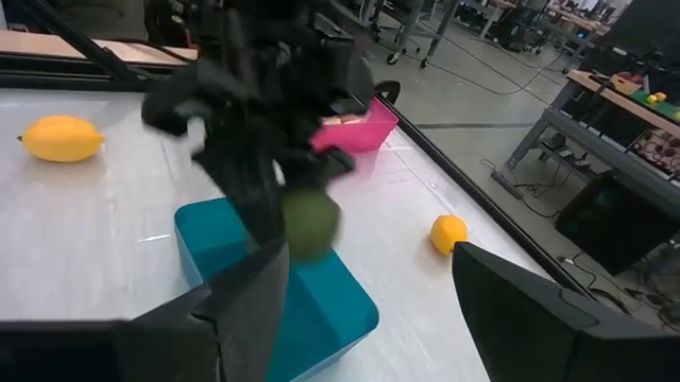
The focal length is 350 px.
If you crop this photo a little at a time from the bottom edge, which of the yellow fruit near 62,138 or the green oval fruit near 310,210 gets cut off first?
(A) the yellow fruit (B) the green oval fruit
Answer: B
With only the camera's flash lighting them and equally reflective surfaces, which should I tell someone will look dimmer, the green oval fruit near 310,210 or the yellow fruit near 62,138?
(A) the green oval fruit (B) the yellow fruit
Answer: B
Which arrow key, left or right, moves a cursor on this image from the yellow fruit near 62,138 toward the green oval fruit near 310,210?
(A) right (B) left
Answer: A
After rotating the picture half a turn, is the yellow fruit near 62,138 on the left or right of the green oval fruit near 310,210?
(A) left (B) right
Answer: B
